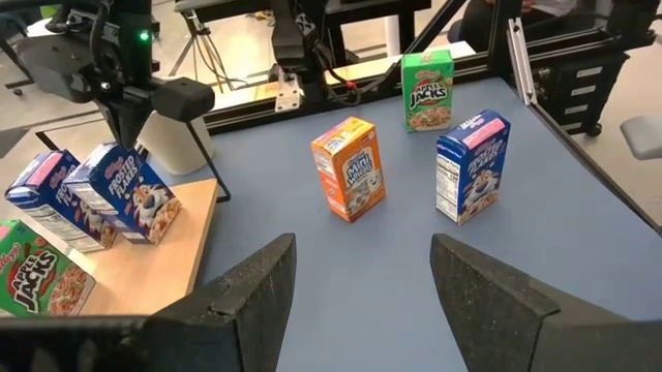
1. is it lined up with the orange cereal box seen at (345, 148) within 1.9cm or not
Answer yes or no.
No
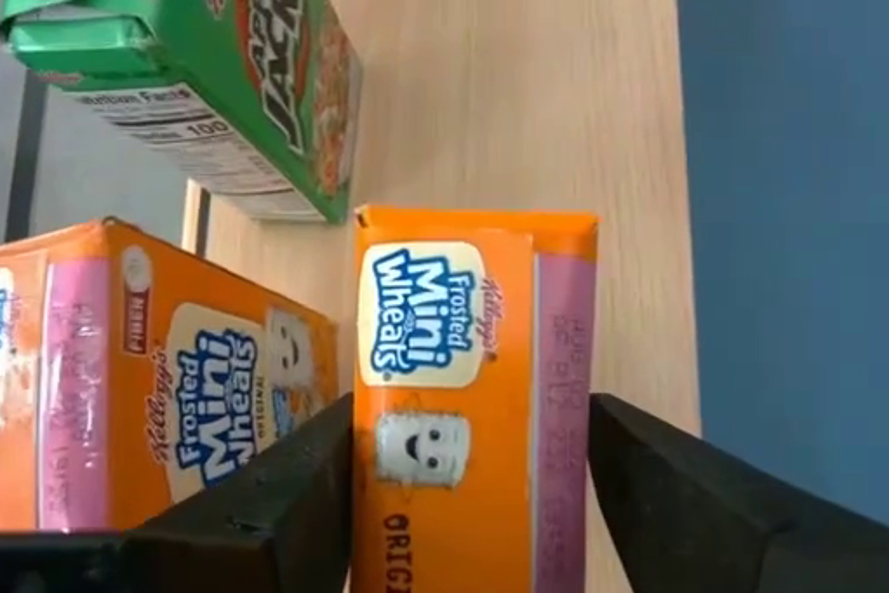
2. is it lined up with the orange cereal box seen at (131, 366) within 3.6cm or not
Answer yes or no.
No
